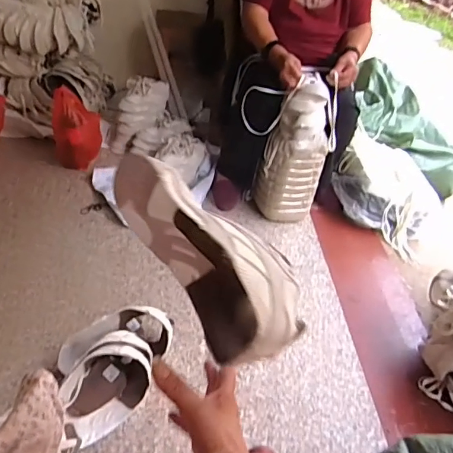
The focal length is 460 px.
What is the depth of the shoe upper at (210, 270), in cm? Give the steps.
Endpoints: (129, 153), (263, 359)
Physical span ≈ 24.1 cm
Apparent span = sqrt((263 - 129)^2 + (359 - 153)^2) = 246 px
Depth = focal length * physical span / apparent span = 460 * 24.1 / 246 = 45.1 cm
